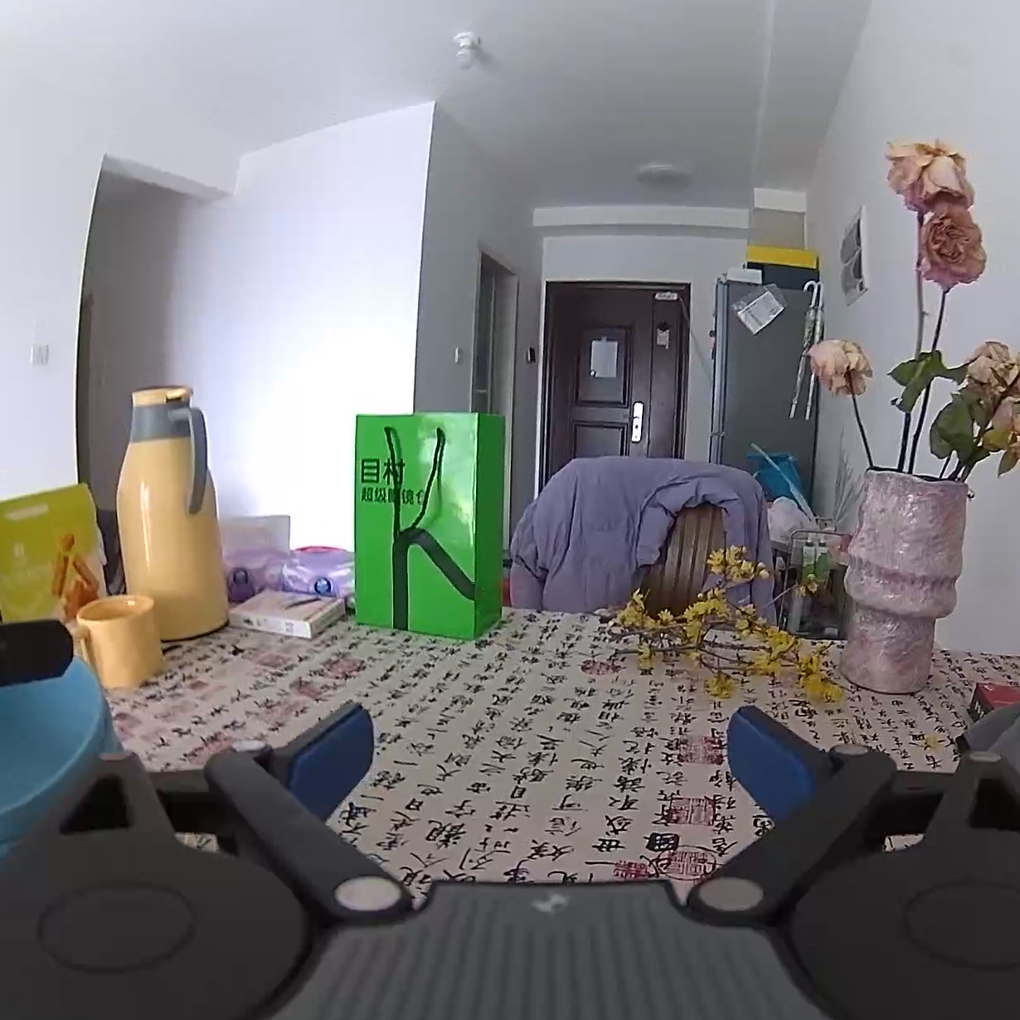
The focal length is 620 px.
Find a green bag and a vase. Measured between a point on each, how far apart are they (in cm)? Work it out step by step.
Green bag: at (428, 532), depth ≈ 74.3 cm
Vase: at (907, 543), depth ≈ 57.1 cm
Offset in the image plane ≈ 52.4 cm
Depth offset = 74.3 - 57.1 = 17.2 cm
Straight-line distance = √(offset in the image plane² + depth offset²) = √(52.4² + 17.2²) = 55.2 cm
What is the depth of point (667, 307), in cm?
467.9
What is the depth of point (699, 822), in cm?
41.0
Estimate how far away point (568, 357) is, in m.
4.949
